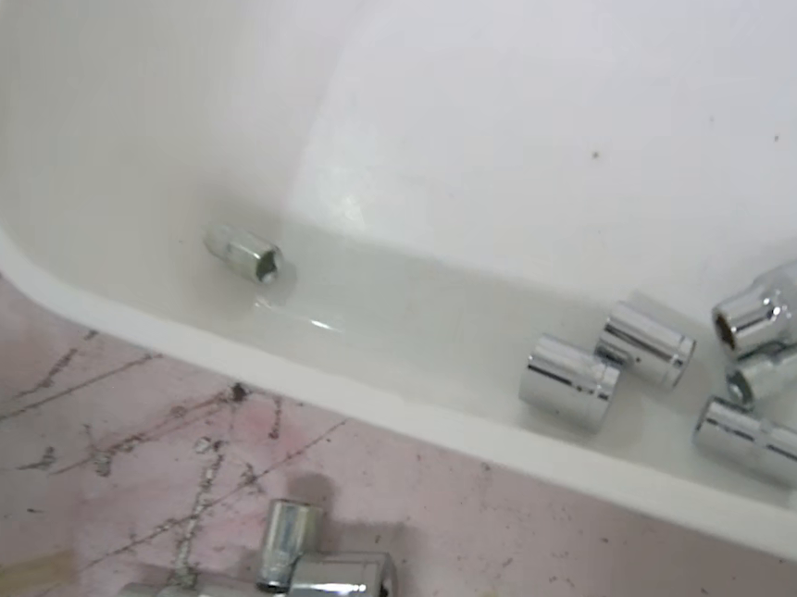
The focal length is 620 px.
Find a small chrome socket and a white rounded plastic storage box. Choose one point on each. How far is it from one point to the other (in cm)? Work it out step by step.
Small chrome socket: pixel (570, 378), depth: about 15.4 cm
White rounded plastic storage box: pixel (558, 77), depth: about 17.5 cm
Difference across the image: about 7.9 cm
Depth difference = 17.5 - 15.4 = 2.1 cm
Total distance = sqrt(difference across the image^2 + depth difference^2) = sqrt(7.9^2 + 2.1^2) = 8.2 cm
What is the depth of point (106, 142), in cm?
15.2
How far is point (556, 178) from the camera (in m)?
0.170
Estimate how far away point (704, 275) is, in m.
0.159
